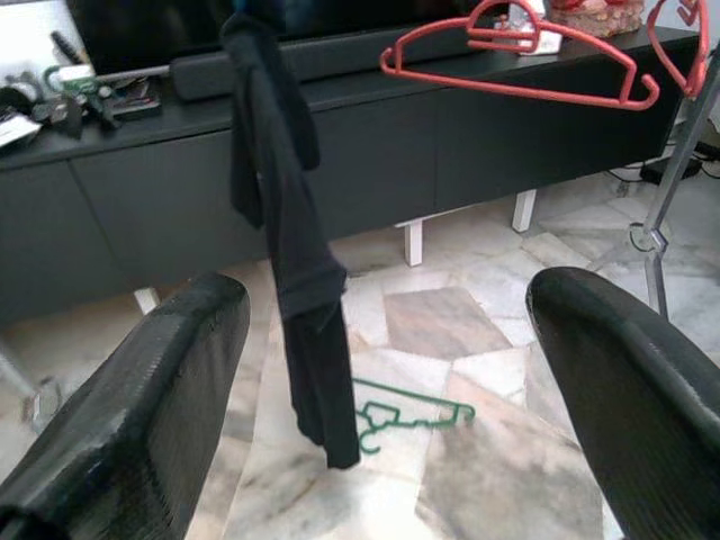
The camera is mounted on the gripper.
camera range to the point at [293, 361] (m) ... 0.651
Distance (the point at [149, 192], the point at [293, 361]) (m) ... 0.504
closest between the point at [437, 371] and the point at [240, 33] ... point at [240, 33]
distance from the point at [285, 181] to the point at [240, 33] (m) ... 0.171
the point at [285, 181] depth from viewpoint (m) ... 0.426
range to the point at [273, 90] (m) ... 0.448
